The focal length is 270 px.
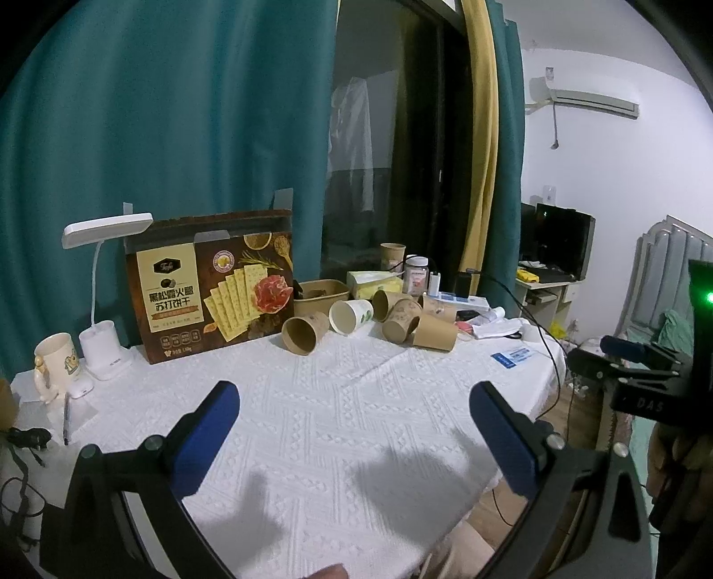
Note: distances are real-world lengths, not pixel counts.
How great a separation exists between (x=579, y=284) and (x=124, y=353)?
2271 mm

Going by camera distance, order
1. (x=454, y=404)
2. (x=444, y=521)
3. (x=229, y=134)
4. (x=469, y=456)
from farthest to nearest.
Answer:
(x=229, y=134), (x=454, y=404), (x=469, y=456), (x=444, y=521)

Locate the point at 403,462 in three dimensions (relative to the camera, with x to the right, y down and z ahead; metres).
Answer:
(0.060, 0.192, 0.290)

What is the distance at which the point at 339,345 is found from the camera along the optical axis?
0.545m

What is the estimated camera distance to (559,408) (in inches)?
50.87

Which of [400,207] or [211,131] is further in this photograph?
[400,207]

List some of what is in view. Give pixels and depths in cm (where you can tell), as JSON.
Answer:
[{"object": "cracker box", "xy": [210, 285], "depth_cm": 45.6}, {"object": "white cup", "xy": [350, 315], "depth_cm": 56.8}, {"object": "brown bowl", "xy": [321, 296]}, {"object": "white desk lamp", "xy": [102, 348]}, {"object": "mug", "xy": [56, 361]}, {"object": "brown cup", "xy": [303, 332], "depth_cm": 52.5}]

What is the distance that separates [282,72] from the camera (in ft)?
1.444

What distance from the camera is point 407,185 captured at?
129.4 centimetres

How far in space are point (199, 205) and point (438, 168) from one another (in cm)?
106.6

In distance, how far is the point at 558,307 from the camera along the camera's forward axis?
1.483 metres

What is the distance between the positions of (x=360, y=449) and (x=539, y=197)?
222.2 cm

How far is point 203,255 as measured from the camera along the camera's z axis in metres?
0.430

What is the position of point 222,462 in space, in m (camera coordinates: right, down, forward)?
(-0.158, 0.191, 0.262)

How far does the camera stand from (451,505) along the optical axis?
226 millimetres

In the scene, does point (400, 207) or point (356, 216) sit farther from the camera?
point (356, 216)

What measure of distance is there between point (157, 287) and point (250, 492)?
0.368 m

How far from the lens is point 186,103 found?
375 mm
